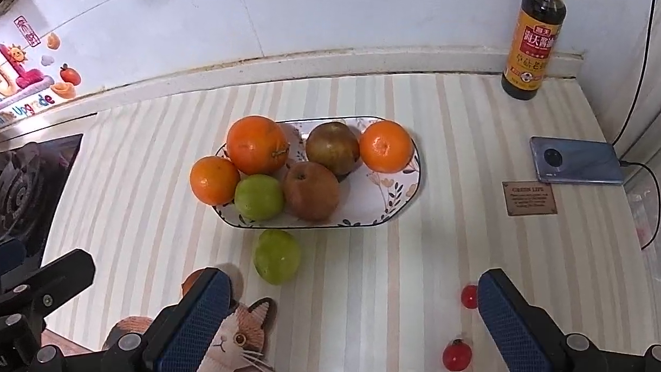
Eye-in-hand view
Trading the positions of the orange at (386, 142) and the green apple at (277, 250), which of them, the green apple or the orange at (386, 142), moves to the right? The green apple.
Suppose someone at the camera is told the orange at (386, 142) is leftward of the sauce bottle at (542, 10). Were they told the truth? Yes.
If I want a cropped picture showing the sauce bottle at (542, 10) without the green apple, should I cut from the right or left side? Left.
